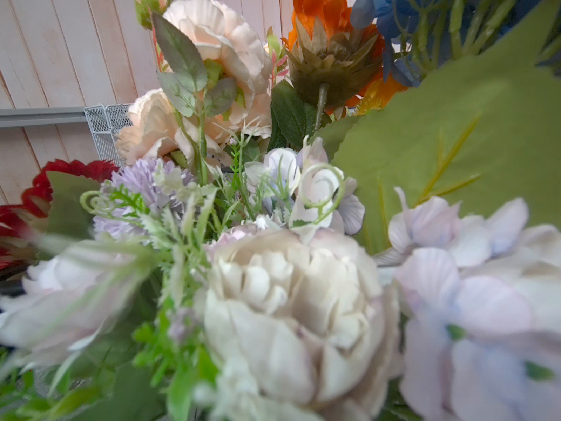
Operator: How far is point (412, 137) located from point (361, 85)?
[A] 86 mm
[B] 166 mm
[C] 617 mm
[D] 320 mm
Robot: A
Operator: What's the distance to point (529, 288) from the camera position?
[A] 27 mm
[B] 56 mm
Robot: B
Operator: In the actual world, point (482, 175) is how far from point (169, 106)?
[A] 165 mm
[B] 87 mm
Robot: A
